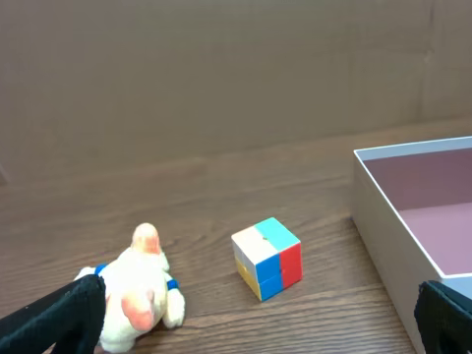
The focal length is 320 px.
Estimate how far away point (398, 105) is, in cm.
61.6
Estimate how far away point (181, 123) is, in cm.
57.6
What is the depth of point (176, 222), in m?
0.423
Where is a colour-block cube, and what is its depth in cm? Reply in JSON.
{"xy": [266, 246], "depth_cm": 29.1}
